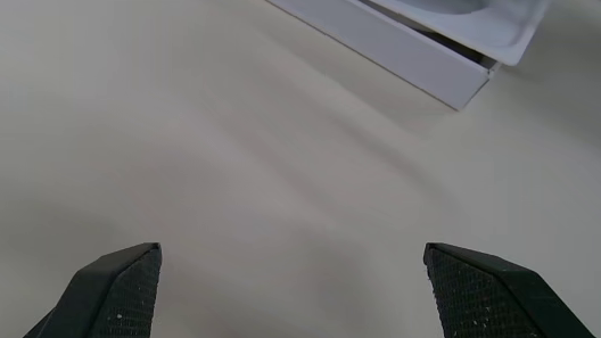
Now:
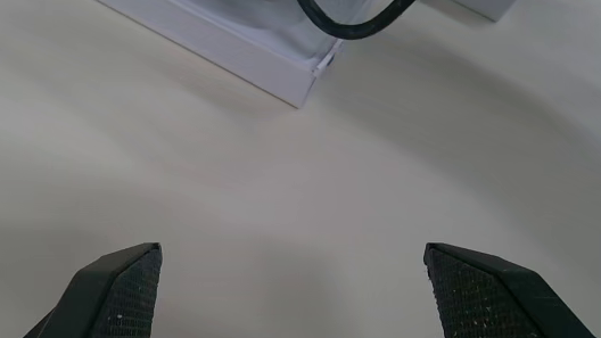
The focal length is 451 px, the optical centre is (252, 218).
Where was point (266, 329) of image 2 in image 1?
[379, 292]
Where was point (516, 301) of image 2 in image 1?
on the gripper
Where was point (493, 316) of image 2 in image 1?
on the gripper
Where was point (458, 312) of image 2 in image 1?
on the gripper
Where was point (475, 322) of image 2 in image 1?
on the gripper
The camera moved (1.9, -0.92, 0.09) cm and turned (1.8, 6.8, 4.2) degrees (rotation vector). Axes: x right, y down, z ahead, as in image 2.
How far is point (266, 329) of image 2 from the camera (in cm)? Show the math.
In image 1: (379, 292)
Lens distortion: small
Without the rotation = (379, 292) rotated by (-1.8, -6.8, -4.2) degrees = (329, 297)
Shift in x = 329 - 266 = 63 px
Pixels from centre = 329 - 252 = 77 px
Depth = (focal length · move right - pixels from centre · move ahead) / shift = (451 · 1.9 - 77 · 0.09) / 63 = (856.9 - 6.93) / 63 = 849.97 / 63 = 13.5 cm
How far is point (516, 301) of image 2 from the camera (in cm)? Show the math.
In image 1: it moves with the camera, so can't triangulate
Depth by eye ≈ 7.0 cm
